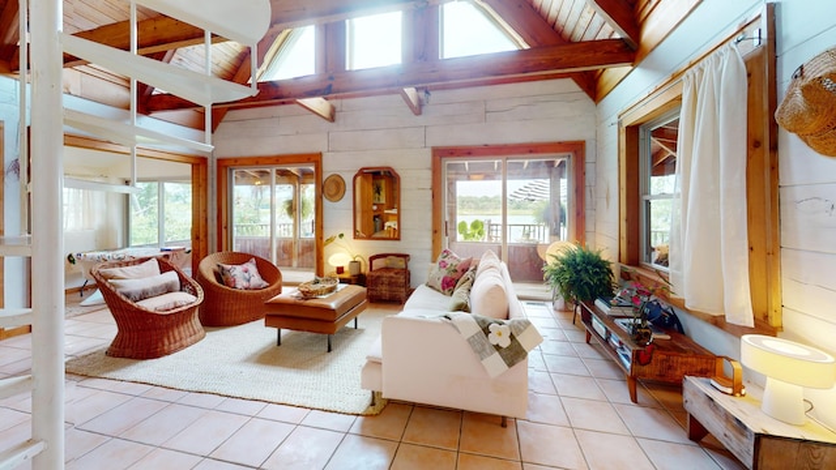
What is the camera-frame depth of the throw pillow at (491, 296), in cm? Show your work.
Edge pixels: (490, 267), (490, 318)
Real size parallel to the image plane ≈ 31.9 cm
Apparent size = 318 - 267 = 51 px
Focal length ≈ 330 px
Depth = focal length × real size / apparent size = 330 × 31.9 / 51 = 206.4 cm
